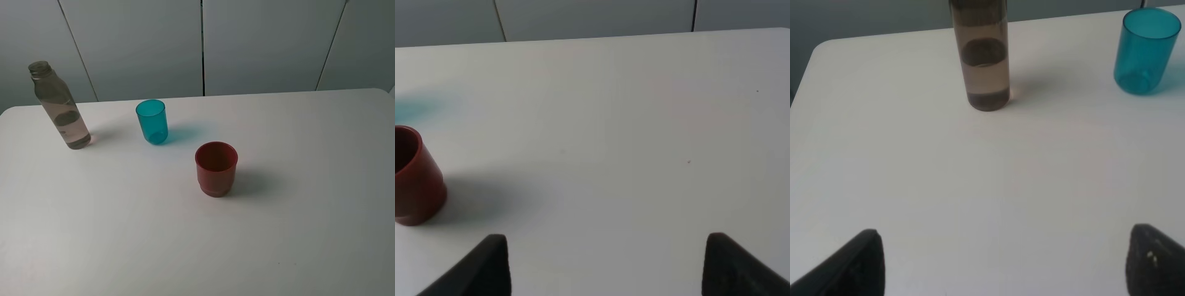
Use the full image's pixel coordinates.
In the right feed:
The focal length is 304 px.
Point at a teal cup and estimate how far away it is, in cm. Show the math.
Location: (1146, 51)
Opposite edges: (1120, 41), (1168, 59)
Apparent size = sqrt((1168 - 1120)^2 + (59 - 41)^2) = 51 px
Real size ≈ 6.6 cm
Depth = focal length * real size / apparent size = 304 * 6.6 / 51 = 39.3 cm
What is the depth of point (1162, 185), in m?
0.342
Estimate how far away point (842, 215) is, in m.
0.346
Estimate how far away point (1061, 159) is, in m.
0.372
